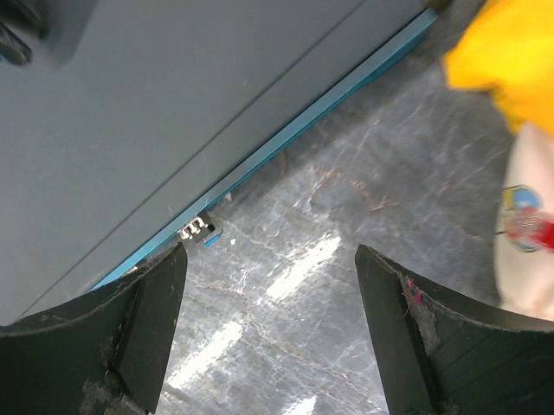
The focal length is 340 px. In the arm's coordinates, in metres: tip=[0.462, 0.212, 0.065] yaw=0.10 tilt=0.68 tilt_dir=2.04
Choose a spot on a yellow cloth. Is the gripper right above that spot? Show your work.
Yellow cloth: pixel (503, 56)
Spot straight below the gripper: (296, 223)
Gap right in the picture ≈ 0.081 m
Gap up in the picture ≈ 0.077 m
Picture right, in the arm's axes = (cos(yaw), sin(yaw)) = (cos(0.10), sin(0.10)) = (0.995, 0.100)
Picture up, in the arm's axes = (-sin(yaw), cos(yaw)) = (-0.100, 0.995)
Move = gap right · picture right + gap up · picture up = 0.081 · (0.995, 0.100) + 0.077 · (-0.100, 0.995) = (0.073, 0.085) m
Target = tip + move = (0.462, 0.212) + (0.073, 0.085) = (0.535, 0.297) m
Length of the move = √(0.073² + 0.085²) = 0.112 m
Lined up (within 0.02 m)? 0.112 ≥ 0.02, so no
